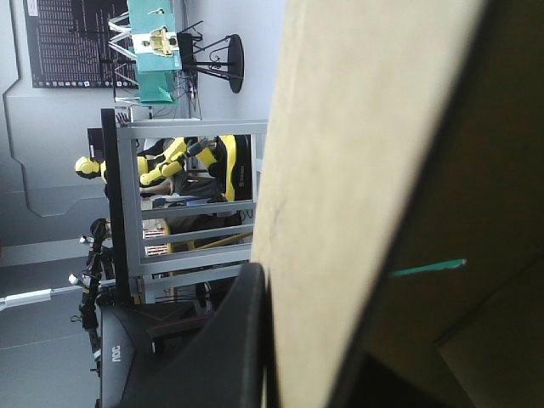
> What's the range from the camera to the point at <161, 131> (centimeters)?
173.5 centimeters.
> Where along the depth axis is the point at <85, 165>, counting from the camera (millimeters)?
3619 millimeters.
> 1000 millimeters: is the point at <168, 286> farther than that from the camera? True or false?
True.
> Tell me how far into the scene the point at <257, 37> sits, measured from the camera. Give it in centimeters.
293.9 centimeters.
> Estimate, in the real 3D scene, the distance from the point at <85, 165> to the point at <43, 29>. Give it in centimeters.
157.5 centimeters.
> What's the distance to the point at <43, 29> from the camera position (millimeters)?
4140 millimeters.
